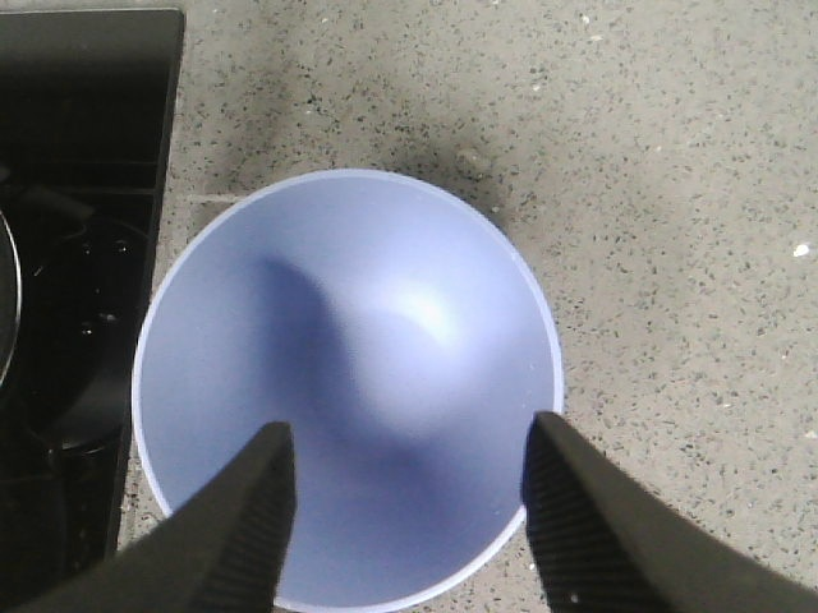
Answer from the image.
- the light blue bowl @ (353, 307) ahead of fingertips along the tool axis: 16.1 centimetres
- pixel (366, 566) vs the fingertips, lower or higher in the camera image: lower
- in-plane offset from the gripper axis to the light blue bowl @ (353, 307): 2.5 centimetres to the left, 3.3 centimetres down
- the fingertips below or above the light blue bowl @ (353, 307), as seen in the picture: below
